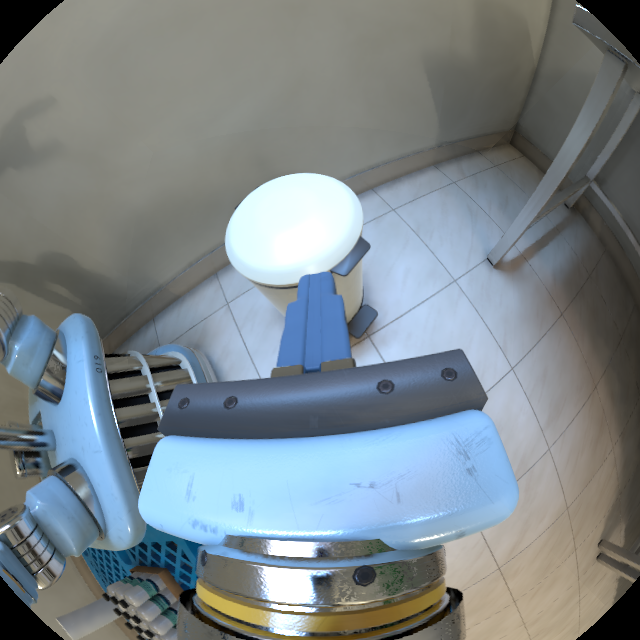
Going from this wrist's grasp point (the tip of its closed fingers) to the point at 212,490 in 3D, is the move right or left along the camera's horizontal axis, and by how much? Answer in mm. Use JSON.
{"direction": "left", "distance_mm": 24}

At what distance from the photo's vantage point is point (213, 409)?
6.4cm

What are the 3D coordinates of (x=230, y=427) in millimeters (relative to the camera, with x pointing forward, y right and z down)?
(58, -24, 28)

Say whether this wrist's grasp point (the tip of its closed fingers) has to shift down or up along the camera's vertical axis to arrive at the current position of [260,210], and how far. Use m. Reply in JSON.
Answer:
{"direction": "up", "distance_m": 0.166}

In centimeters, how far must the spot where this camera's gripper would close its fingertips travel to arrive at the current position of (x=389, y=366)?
9.4

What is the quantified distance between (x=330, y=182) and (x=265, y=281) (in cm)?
21.1

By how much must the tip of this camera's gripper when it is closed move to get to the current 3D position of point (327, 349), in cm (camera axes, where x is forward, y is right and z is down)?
(-6.4, 0.3, 2.8)

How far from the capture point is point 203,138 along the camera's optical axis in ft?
1.338

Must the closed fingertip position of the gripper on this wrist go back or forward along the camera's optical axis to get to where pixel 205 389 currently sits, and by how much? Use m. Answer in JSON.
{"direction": "back", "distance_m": 0.082}

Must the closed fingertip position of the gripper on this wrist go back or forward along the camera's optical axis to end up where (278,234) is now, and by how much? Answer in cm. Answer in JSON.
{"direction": "forward", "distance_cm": 20.4}

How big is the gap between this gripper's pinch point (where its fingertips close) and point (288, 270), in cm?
21.4

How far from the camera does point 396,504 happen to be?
0.036 m

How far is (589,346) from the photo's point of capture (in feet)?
1.702

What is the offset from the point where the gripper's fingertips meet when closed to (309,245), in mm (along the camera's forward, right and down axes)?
(199, -15, -92)

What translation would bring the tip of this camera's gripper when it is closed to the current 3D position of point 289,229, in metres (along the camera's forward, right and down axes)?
(0.203, -0.046, -0.120)

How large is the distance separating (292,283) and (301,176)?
21.5cm

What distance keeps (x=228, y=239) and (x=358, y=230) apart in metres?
0.222

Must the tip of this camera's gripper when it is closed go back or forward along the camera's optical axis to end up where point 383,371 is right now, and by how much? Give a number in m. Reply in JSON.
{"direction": "back", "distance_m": 0.088}

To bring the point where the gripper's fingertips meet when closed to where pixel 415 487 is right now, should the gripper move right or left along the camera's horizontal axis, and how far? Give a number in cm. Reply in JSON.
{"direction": "right", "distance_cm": 1.9}

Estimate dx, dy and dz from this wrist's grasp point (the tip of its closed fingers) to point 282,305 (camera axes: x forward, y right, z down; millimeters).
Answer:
(327, -73, -12)
